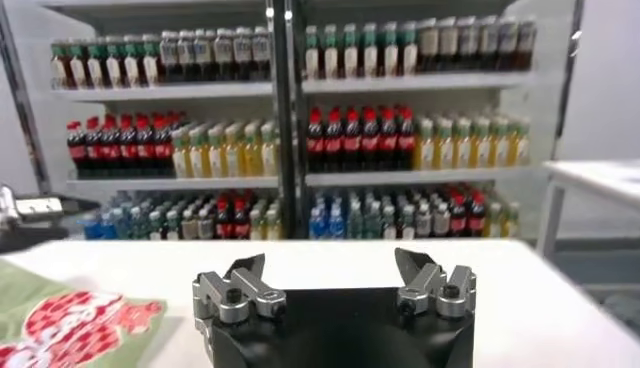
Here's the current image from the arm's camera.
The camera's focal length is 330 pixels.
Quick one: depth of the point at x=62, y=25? The camera is 1.42m from the point at x=62, y=25.
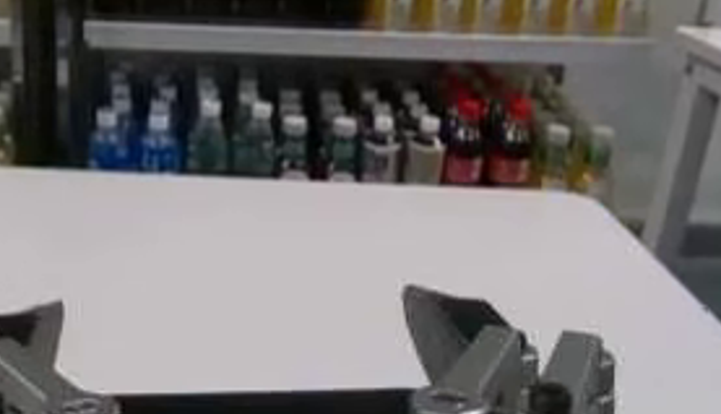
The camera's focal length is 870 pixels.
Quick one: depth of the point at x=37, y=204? The camera is 0.54m from the point at x=37, y=204.
